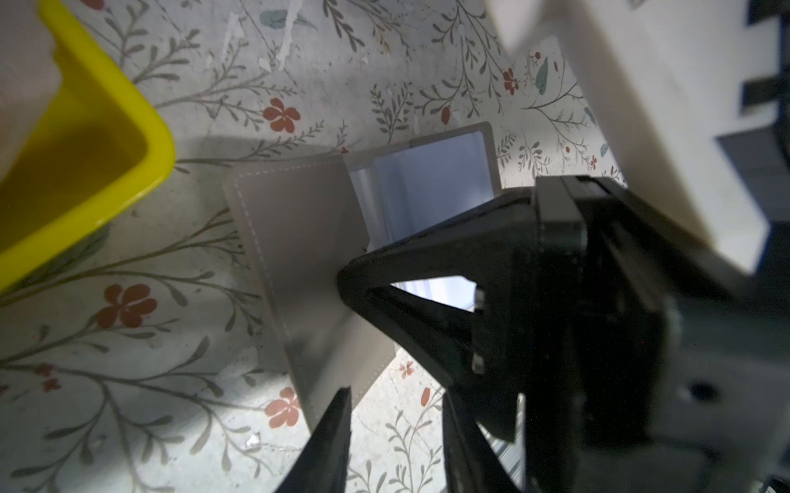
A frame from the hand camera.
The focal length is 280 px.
Q1. Is the gap between the fingertips and the yellow tray at column 97, row 156 smaller than 300 mm? True or false?
A1. True.

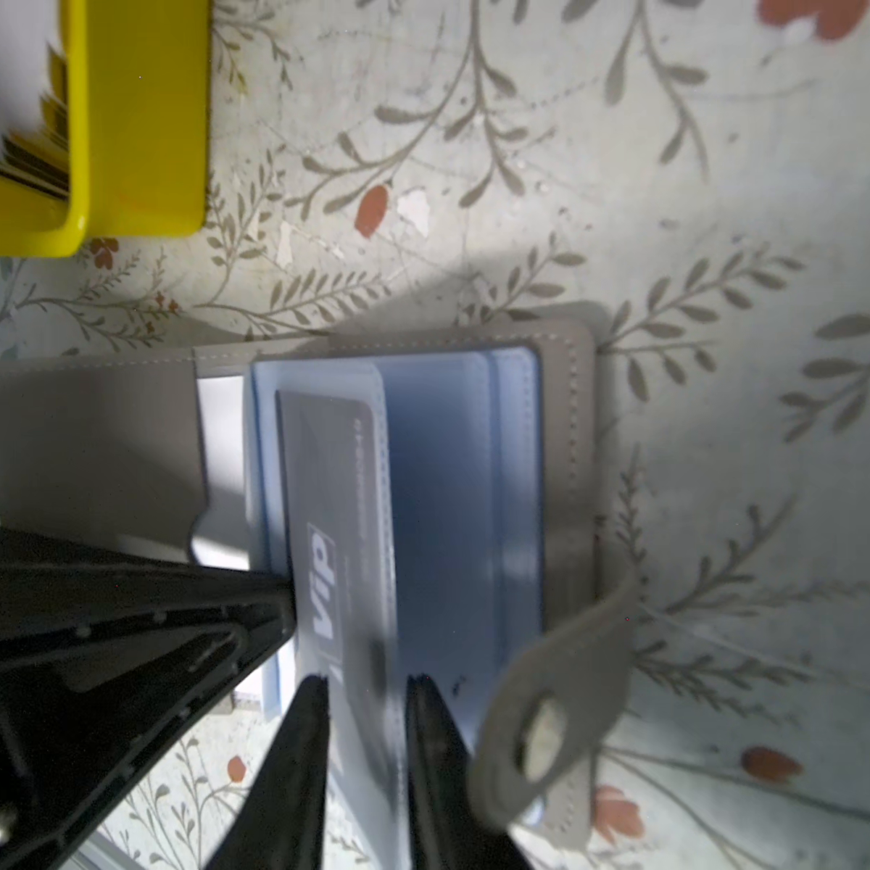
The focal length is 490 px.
Q2. Is the gap between the fingertips and the yellow tray at column 133, row 43 smaller than 90 mm? True or false?
A2. False.

